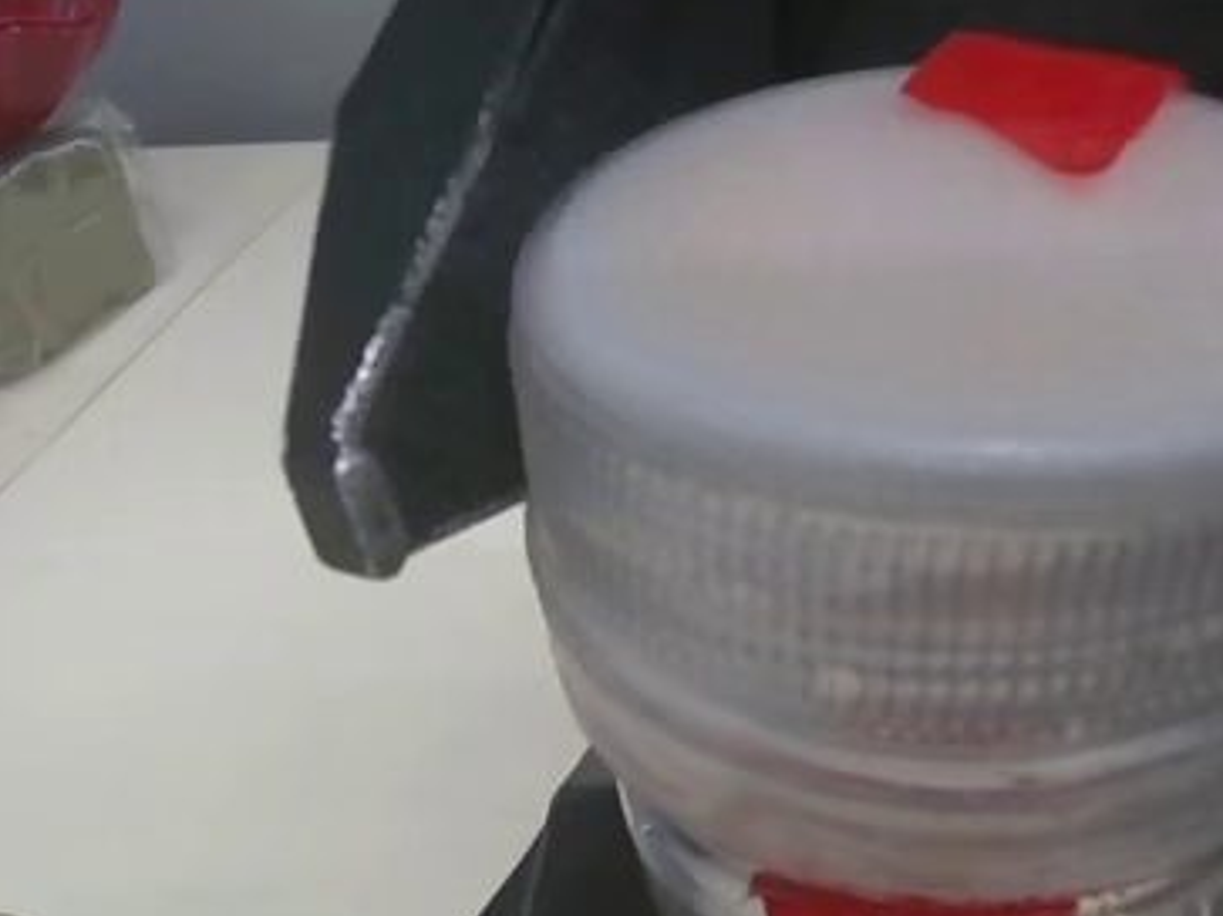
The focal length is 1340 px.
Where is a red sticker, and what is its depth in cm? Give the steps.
Location: (1066, 106)
Edges: (908, 83), (1147, 123)
Apparent size = √((1147 - 908)² + (123 - 83)²) = 242 px
True size ≈ 1.1 cm
Depth = focal length × true size / apparent size = 1340 × 1.1 / 242 = 6.1 cm
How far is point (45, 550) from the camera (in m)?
0.392
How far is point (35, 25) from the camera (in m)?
0.467
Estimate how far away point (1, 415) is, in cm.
45.7
